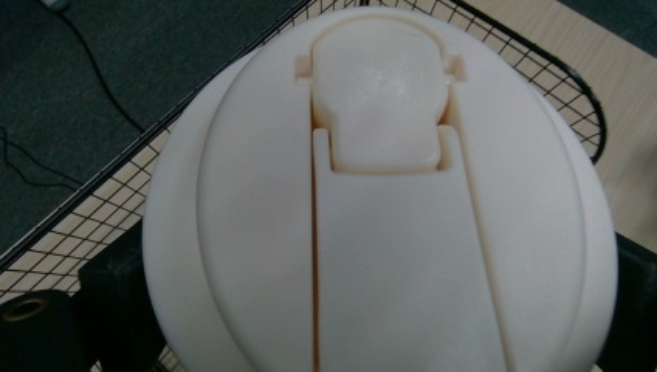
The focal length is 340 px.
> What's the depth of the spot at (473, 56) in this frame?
2.9 in.
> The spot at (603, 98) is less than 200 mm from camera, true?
No.
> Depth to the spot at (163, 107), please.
41.3 in.
